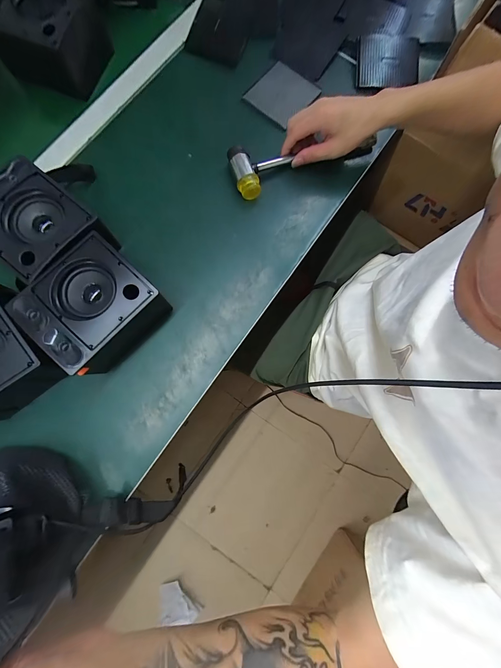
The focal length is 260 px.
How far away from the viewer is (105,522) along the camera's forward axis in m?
0.322

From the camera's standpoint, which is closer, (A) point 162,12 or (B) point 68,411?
(B) point 68,411

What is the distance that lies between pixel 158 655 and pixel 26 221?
0.505 m

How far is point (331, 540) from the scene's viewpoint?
1.009 m

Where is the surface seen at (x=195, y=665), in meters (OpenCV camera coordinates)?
(-0.053, 0.320, 0.255)

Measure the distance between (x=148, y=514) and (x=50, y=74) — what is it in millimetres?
670

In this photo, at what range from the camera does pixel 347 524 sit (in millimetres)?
1051

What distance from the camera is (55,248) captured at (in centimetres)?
32.4

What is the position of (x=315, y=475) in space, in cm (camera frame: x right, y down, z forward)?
(26.6, 57.9, 108.0)

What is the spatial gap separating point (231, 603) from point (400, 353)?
1236 mm

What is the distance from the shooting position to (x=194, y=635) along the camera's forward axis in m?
0.277

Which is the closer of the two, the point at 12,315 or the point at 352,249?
the point at 12,315

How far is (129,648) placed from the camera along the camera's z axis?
0.262 m

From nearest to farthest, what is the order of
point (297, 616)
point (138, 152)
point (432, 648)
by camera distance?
1. point (432, 648)
2. point (297, 616)
3. point (138, 152)

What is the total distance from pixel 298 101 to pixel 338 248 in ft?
0.976

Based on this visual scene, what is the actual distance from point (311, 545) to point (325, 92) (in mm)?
1405

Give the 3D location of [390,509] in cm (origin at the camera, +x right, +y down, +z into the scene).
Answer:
(54.7, 68.8, 103.2)

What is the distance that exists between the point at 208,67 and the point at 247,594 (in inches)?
62.51

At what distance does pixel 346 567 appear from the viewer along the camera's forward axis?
89.4 cm

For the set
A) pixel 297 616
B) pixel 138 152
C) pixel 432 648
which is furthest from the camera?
pixel 138 152

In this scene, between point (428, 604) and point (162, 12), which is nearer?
point (428, 604)

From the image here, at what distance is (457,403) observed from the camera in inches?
9.03

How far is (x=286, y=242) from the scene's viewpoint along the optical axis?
42.5cm
